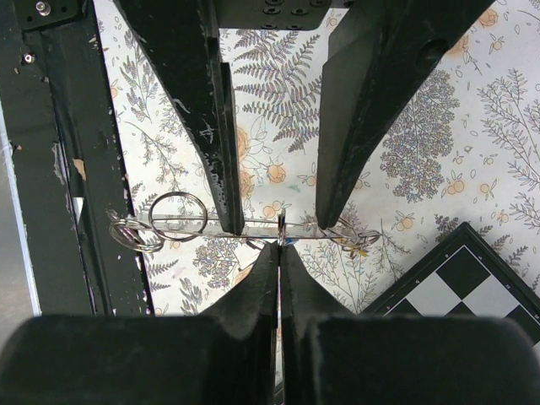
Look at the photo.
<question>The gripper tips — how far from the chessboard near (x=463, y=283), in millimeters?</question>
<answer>Roughly 249 mm</answer>
